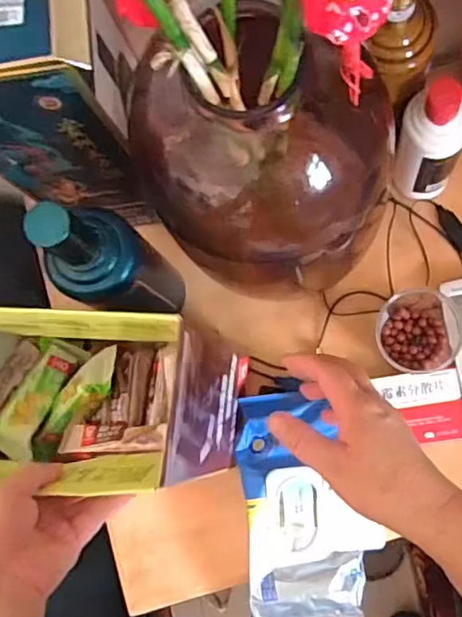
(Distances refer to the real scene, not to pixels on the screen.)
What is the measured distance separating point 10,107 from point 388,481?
36.9cm

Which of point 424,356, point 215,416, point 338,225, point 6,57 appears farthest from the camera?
point 424,356

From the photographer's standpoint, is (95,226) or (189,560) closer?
(95,226)

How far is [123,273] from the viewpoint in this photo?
0.50 m

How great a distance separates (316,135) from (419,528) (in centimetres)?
26.7

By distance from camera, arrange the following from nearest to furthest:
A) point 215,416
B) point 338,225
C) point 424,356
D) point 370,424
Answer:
point 370,424
point 338,225
point 215,416
point 424,356

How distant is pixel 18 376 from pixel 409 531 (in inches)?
16.43

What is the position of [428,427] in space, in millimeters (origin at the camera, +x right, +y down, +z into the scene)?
(205, 124, 549)

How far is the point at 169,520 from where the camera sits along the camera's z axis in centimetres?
58.7

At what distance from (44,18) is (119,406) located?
31.8 cm

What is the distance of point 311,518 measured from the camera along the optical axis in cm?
52.9

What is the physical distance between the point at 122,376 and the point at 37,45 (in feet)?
0.93

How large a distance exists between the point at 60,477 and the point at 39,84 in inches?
10.99

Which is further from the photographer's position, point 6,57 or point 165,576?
point 165,576

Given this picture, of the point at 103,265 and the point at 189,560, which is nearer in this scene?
the point at 103,265

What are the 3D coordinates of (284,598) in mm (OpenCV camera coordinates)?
(53, 283, 521)

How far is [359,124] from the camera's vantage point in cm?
39.9

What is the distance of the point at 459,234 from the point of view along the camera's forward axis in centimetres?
59.9

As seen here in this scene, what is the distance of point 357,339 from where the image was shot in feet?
1.95

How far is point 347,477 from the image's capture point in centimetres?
33.7

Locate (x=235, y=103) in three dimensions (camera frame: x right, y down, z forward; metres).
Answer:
(0.006, -0.135, 0.399)

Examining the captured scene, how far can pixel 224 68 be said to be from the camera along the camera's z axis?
0.39 meters

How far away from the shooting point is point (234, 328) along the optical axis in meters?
0.66
